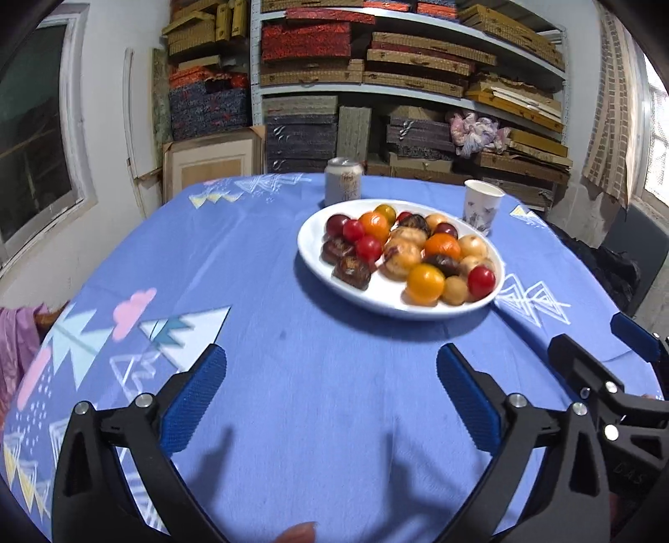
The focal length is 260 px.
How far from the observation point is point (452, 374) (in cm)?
8.9

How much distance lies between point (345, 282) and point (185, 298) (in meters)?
0.182

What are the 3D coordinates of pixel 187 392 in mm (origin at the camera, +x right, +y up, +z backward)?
(-49, -40, -71)

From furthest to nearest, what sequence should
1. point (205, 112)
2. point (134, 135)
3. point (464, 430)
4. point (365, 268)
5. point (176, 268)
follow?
point (205, 112)
point (134, 135)
point (176, 268)
point (365, 268)
point (464, 430)

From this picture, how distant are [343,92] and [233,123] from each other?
2.102 ft

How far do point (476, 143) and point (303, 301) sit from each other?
129.8 cm

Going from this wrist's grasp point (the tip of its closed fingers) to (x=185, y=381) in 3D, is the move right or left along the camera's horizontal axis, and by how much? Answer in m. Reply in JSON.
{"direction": "left", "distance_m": 0.050}

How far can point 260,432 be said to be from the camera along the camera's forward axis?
15.2cm

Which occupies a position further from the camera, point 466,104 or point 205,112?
point 205,112

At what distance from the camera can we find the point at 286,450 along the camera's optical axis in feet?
0.469

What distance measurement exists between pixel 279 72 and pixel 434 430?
1.459 meters

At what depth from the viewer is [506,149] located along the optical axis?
1.036 m

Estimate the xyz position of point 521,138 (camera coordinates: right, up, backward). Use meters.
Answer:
(1.065, 0.763, -0.979)

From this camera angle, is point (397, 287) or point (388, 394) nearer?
point (388, 394)

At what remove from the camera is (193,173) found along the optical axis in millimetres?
1221

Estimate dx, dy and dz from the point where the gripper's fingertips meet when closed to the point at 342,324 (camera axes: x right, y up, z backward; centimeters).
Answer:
(1.2, -1.2, -10.7)

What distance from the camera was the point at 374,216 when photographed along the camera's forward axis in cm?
30.9

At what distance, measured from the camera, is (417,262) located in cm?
26.5

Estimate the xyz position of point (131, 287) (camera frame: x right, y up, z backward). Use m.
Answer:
(-0.266, -0.017, -0.269)

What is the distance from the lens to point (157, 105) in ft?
3.364

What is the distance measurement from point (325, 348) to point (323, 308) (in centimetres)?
4.9

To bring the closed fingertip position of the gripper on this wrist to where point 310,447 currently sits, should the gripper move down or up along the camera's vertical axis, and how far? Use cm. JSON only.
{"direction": "down", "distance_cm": 8.2}

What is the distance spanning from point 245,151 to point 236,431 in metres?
1.331

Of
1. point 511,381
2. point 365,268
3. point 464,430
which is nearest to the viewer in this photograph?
point 464,430

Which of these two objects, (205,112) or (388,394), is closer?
(388,394)

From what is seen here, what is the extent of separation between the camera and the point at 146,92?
2.946 feet

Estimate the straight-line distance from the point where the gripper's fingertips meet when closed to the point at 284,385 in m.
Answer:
0.084
